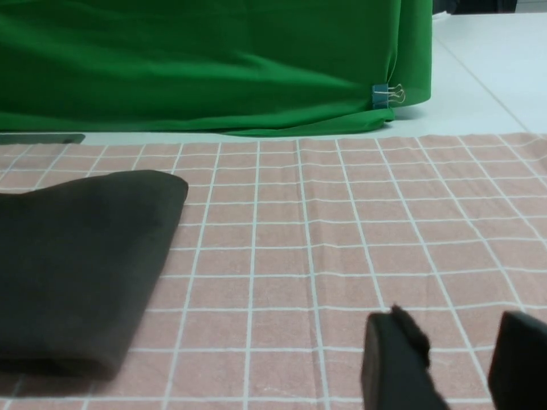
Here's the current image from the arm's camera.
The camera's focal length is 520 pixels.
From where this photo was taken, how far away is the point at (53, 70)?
~65.4 cm
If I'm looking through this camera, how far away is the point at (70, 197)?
~46.1 cm
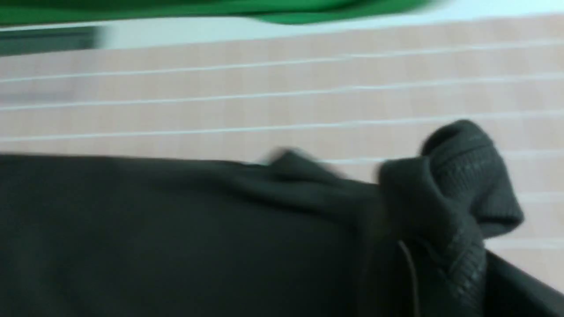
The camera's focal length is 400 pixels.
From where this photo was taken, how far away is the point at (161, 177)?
~38.7 cm
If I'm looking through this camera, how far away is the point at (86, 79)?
~46.1 cm
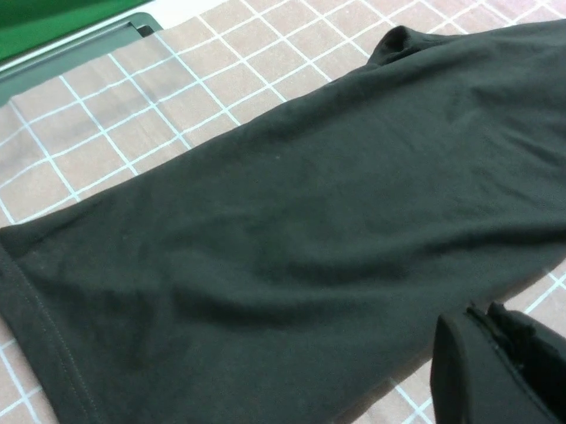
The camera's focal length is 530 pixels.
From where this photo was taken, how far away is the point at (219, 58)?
~49.0 cm
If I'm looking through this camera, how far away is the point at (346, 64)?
~49.3 cm
